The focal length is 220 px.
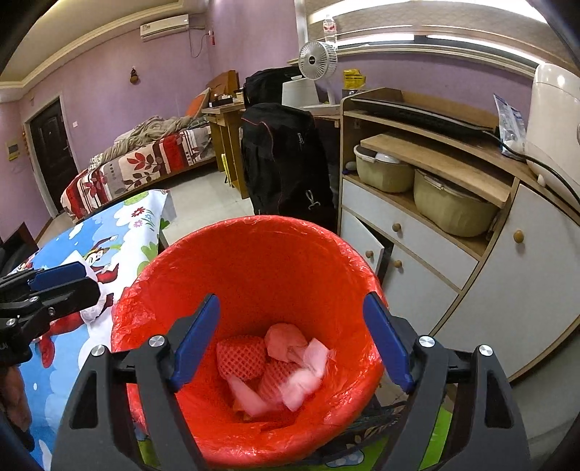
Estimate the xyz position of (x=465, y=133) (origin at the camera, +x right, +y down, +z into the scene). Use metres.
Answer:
(0.349, -0.212, 0.307)

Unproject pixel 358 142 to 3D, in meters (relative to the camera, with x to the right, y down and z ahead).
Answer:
(0.206, -0.299, 0.623)

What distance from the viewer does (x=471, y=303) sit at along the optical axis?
0.380 meters

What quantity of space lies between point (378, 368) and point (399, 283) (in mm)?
566

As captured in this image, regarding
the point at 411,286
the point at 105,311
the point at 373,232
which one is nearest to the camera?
the point at 105,311

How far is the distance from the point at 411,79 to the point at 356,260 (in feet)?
2.518

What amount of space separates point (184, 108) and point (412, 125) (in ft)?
11.828

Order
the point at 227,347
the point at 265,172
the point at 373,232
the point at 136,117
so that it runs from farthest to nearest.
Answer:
the point at 136,117, the point at 265,172, the point at 373,232, the point at 227,347

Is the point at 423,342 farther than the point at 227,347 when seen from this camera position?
No

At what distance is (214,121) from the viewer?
1.565 meters

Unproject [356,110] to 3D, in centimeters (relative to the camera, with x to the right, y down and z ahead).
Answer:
(18.5, -37.0, 54.4)

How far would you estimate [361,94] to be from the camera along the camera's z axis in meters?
0.538

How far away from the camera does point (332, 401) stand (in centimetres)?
11.2

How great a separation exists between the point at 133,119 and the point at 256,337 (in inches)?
148.99

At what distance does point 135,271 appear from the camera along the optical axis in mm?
276

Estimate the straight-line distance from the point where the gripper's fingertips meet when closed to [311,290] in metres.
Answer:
0.161

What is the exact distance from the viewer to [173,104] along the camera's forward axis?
267.3cm

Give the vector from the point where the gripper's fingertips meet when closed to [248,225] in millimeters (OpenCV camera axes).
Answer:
(-53, -54, 138)

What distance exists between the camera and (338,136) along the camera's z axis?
671mm

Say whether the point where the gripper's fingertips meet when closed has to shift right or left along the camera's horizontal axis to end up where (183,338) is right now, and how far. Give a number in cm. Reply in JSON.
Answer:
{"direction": "left", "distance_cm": 4.3}

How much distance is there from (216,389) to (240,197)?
5.217 feet

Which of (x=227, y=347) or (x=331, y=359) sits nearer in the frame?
(x=331, y=359)

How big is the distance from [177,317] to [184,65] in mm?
3865

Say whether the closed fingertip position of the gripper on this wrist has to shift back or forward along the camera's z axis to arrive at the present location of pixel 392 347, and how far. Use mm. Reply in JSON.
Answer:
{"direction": "back", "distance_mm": 56}

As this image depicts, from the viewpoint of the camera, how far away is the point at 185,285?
261 mm

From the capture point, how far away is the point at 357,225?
0.696 m

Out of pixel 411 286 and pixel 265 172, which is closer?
pixel 411 286
